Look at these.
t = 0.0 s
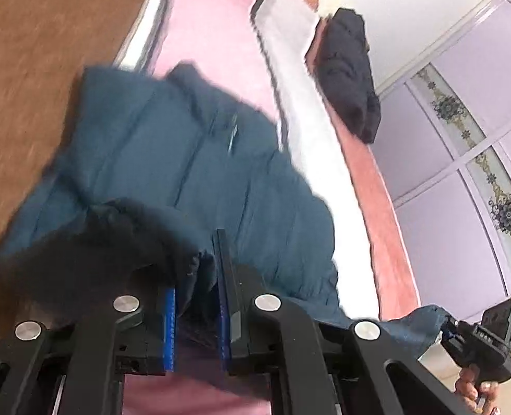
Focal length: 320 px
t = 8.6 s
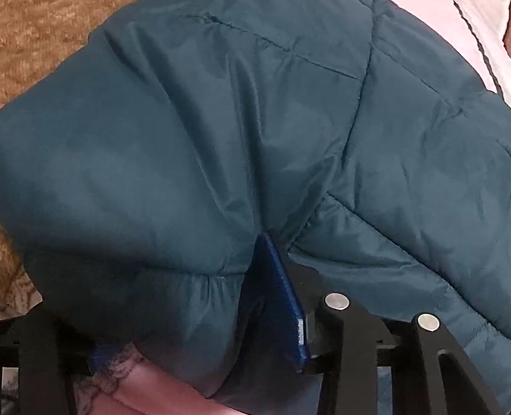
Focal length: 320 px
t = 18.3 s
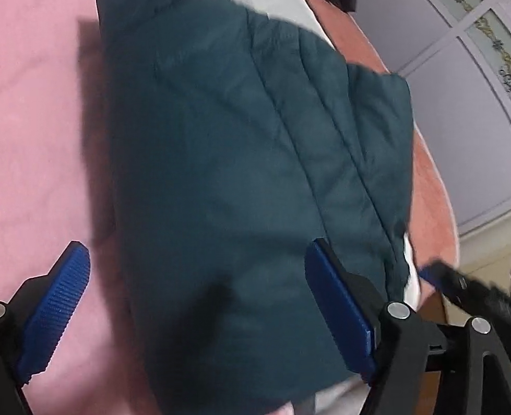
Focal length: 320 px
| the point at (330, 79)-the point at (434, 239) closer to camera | The point at (330, 79) |
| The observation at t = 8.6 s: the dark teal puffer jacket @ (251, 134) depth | 0.3 feet |
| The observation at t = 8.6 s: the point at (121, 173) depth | 0.3 feet |
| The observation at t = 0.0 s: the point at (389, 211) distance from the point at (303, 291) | 2.6 feet |
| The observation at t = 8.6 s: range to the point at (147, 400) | 0.4 feet |
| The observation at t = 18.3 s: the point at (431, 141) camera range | 4.6 feet |
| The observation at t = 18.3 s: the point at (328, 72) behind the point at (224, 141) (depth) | 0.1 feet |
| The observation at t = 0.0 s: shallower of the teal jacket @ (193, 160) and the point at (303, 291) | The teal jacket @ (193, 160) |
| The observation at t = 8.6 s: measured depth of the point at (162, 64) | 0.3 feet |
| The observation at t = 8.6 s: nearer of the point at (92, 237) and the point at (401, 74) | The point at (92, 237) |
